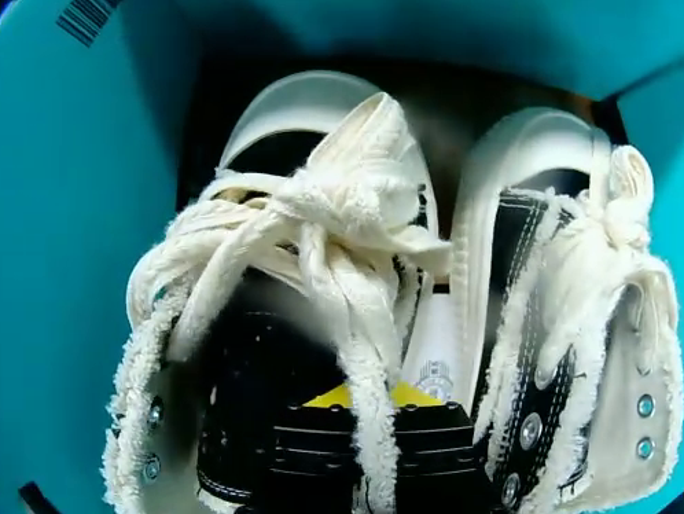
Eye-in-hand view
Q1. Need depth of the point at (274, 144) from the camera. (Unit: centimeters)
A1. 9.2

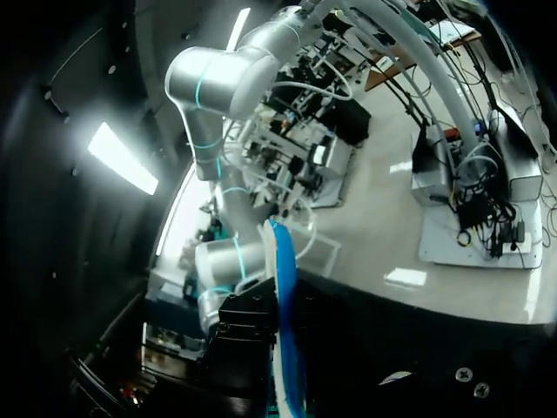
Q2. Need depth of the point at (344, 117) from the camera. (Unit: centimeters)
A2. 169.2

